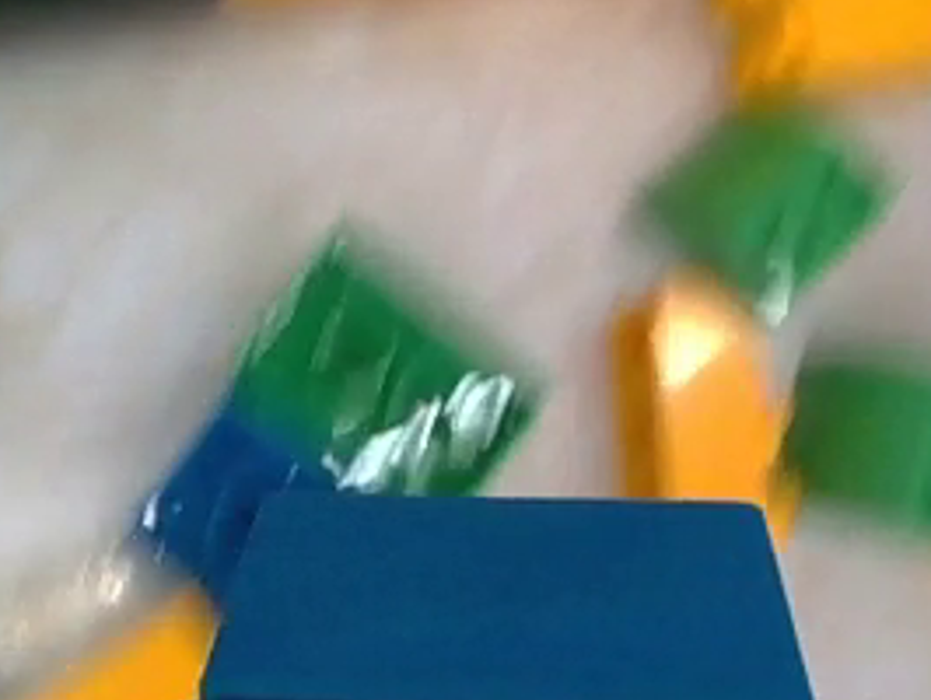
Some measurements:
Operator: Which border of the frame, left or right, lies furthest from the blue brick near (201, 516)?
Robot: right
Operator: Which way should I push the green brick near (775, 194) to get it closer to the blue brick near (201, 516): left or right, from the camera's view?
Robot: left
